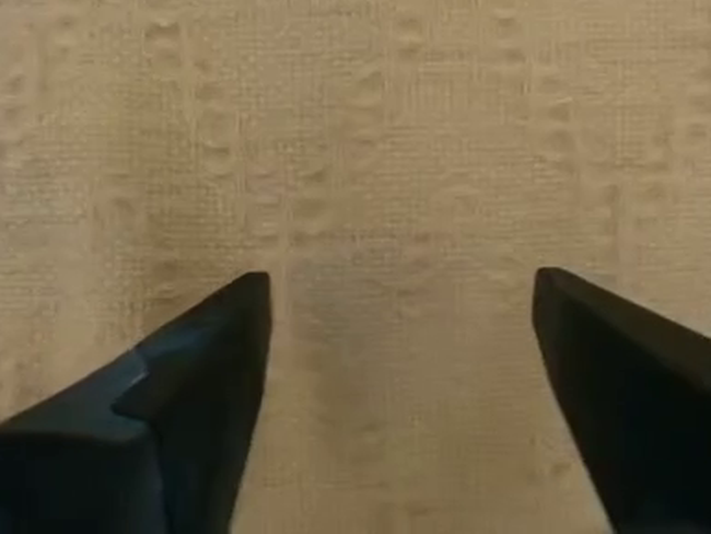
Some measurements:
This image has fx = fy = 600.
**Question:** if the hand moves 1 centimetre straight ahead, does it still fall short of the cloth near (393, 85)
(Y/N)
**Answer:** Y

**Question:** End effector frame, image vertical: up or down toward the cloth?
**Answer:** Up

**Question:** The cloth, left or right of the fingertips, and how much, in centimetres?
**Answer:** 0.2 centimetres to the left

